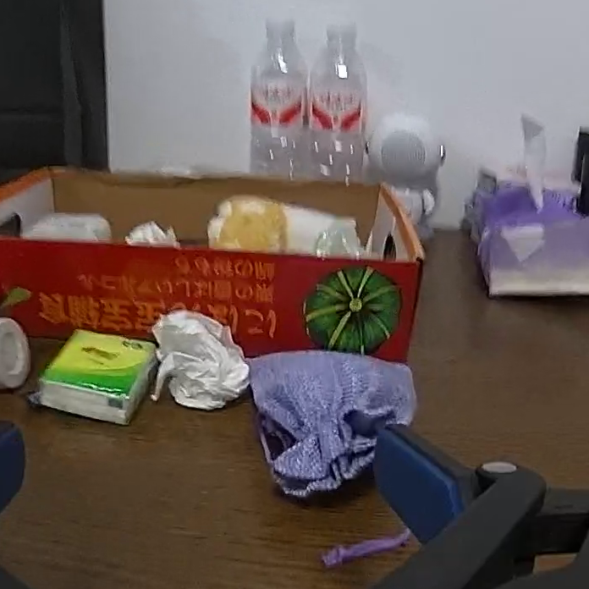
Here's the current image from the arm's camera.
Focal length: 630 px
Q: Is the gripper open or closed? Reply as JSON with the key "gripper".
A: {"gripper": "open"}
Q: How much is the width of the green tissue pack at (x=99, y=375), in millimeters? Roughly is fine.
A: 56 millimetres.
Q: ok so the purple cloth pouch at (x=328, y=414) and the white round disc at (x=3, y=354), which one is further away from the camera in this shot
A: The white round disc.
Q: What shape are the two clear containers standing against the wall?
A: Tall, upright bottle shapes
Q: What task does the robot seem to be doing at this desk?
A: It seems to be tidying up the desk by picking up loose items and putting them in a box.
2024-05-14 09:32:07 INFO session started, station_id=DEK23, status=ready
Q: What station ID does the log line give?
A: The station ID in the log line is DEK23.
